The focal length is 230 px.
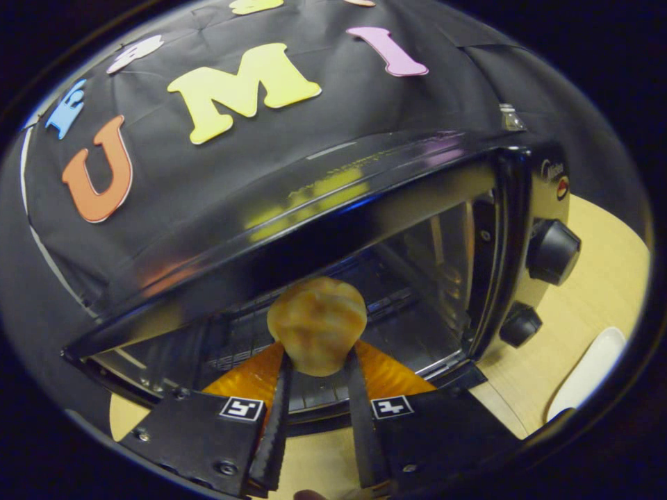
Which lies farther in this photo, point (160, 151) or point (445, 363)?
point (160, 151)

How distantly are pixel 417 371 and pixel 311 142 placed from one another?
0.536 metres

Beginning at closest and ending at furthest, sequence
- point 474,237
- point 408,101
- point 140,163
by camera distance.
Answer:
point 474,237 < point 140,163 < point 408,101

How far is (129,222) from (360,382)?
641 millimetres

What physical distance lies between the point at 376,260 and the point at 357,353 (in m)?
0.190

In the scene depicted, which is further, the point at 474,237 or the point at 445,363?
the point at 445,363

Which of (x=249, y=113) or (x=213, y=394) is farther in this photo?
(x=249, y=113)

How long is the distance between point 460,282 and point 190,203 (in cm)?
56.5

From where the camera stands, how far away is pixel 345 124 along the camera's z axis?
0.471 m

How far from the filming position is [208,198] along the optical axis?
18.45 inches

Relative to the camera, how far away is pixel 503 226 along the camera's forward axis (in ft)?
0.230

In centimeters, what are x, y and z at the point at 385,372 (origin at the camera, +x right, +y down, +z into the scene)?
(2.7, 6.8, 9.3)

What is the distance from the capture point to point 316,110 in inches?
17.57

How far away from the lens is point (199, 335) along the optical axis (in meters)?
0.209

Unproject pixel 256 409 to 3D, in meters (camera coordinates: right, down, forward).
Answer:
(-0.026, 0.065, 0.057)

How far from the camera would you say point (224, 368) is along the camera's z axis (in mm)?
181

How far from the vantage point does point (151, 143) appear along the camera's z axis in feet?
1.176

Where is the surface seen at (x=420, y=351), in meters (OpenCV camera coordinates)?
(0.074, 0.095, 0.158)

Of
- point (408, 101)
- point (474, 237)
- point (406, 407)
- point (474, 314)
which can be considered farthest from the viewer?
point (408, 101)

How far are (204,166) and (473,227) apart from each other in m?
0.558

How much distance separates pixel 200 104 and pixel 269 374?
64.5 centimetres

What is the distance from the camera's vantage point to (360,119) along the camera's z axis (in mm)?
471

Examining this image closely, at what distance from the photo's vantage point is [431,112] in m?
0.485
